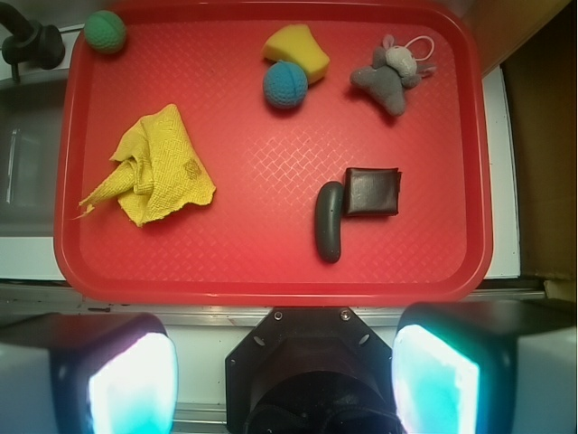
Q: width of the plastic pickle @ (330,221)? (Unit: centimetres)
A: 2.2 cm
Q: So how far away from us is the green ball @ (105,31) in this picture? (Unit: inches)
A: 10.7 in
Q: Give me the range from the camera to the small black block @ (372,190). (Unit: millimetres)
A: 255 mm
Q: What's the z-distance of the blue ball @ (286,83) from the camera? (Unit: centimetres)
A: 26.2 cm
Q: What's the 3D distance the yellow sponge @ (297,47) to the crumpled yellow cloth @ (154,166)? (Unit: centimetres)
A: 16.8 cm
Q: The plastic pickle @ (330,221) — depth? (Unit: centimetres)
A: 25.5 cm
